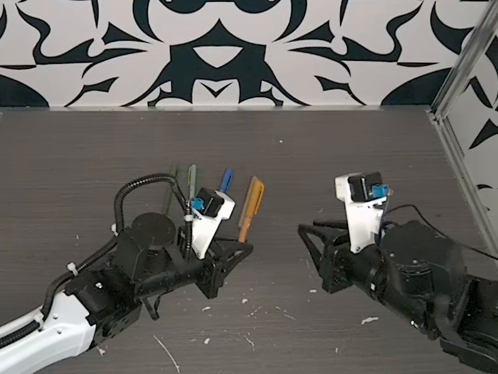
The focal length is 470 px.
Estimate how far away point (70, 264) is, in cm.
62.0
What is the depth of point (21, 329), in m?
0.49
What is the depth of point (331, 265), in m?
0.56
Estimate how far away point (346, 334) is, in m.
0.87
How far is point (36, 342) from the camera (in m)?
0.51
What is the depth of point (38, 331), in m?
0.51
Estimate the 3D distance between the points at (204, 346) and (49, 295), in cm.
40.5
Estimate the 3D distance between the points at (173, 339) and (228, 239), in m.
0.27
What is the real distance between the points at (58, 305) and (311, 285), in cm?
56.4
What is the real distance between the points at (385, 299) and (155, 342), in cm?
47.4
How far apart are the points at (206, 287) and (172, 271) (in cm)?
6.1
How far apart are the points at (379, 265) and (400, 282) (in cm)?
6.2
